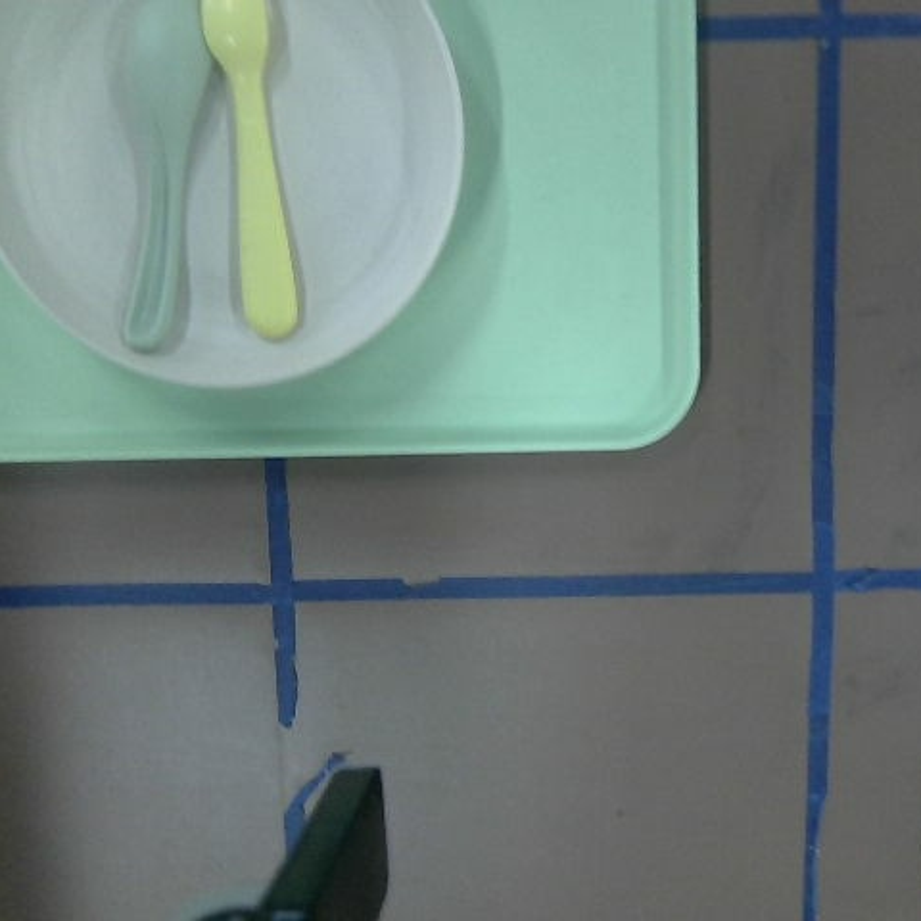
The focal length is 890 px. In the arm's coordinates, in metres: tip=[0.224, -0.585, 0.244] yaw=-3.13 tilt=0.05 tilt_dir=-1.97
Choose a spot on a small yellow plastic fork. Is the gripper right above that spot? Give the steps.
Small yellow plastic fork: pixel (240, 39)
Going straight down, the gripper lands at: (604, 562)
Error right in the image ≈ -0.141 m
Error up in the image ≈ 0.220 m
Image right, in the arm's axes = (cos(yaw), sin(yaw)) = (cos(-3.13), sin(-3.13)) = (-1.000, -0.012)
Image up, in the arm's axes = (-sin(yaw), cos(yaw)) = (0.012, -1.000)
Move = error right × image right + error up × image up = -0.141 × (-1.000, -0.012) + 0.220 × (0.012, -1.000) = (0.144, -0.218) m
New position = tip + move = (0.224, -0.585) + (0.144, -0.218) = (0.368, -0.803) m
Length of the move = √(0.144² + (-0.218)²) = 0.261 m
Lined up (within 0.02 m)? 0.261 ≥ 0.02, so no
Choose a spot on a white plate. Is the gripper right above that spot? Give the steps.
White plate: pixel (363, 91)
Going straight down, the gripper lands at: (604, 562)
Error right in the image ≈ -0.096 m
Error up in the image ≈ 0.203 m
Image right, in the arm's axes = (cos(yaw), sin(yaw)) = (cos(-3.13), sin(-3.13)) = (-1.000, -0.012)
Image up, in the arm's axes = (-sin(yaw), cos(yaw)) = (0.012, -1.000)
Move = error right × image right + error up × image up = -0.096 × (-1.000, -0.012) + 0.203 × (0.012, -1.000) = (0.098, -0.202) m
New position = tip + move = (0.224, -0.585) + (0.098, -0.202) = (0.322, -0.787) m
Length of the move = √(0.098² + (-0.202)²) = 0.225 m
Lined up (within 0.02 m)? 0.225 ≥ 0.02, so no
